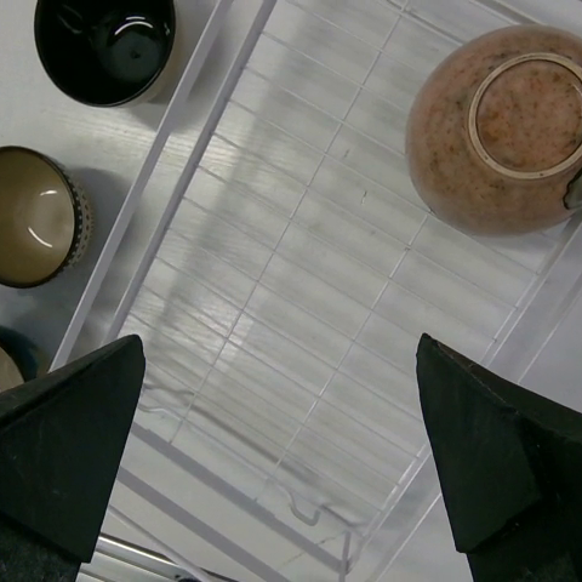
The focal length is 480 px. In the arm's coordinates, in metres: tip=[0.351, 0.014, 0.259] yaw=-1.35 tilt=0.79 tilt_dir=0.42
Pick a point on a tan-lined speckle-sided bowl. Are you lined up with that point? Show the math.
Tan-lined speckle-sided bowl: at (22, 216)
Spot straight below the gripper: (350, 279)
Error right in the image ≈ -0.292 m
Error up in the image ≈ 0.052 m
Image right, in the arm's axes = (cos(yaw), sin(yaw)) = (cos(-1.35), sin(-1.35)) = (0.219, -0.976)
Image up, in the arm's axes = (-sin(yaw), cos(yaw)) = (0.976, 0.219)
Move = error right × image right + error up × image up = -0.292 × (0.219, -0.976) + 0.052 × (0.976, 0.219) = (-0.013, 0.296) m
Target = tip + move = (0.351, 0.014) + (-0.013, 0.296) = (0.338, 0.310) m
Length of the move = √((-0.013)² + 0.296²) = 0.296 m
Lined up (within 0.02 m)? 0.296 ≥ 0.02, so no
